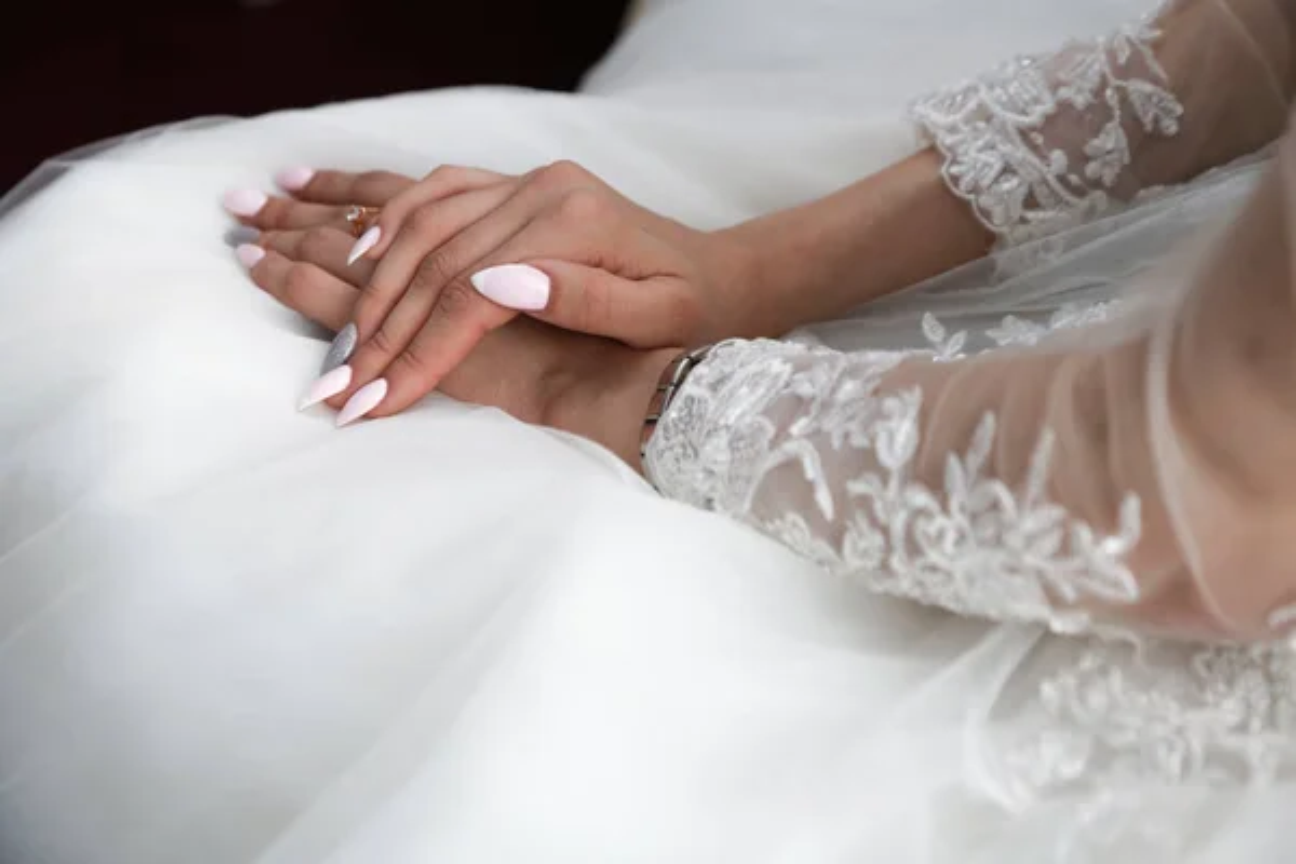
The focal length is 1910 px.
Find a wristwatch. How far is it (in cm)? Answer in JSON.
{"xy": [668, 392], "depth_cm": 77.5}
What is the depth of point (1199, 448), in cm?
59.4
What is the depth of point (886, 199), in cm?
87.5
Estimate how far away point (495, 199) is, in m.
0.828
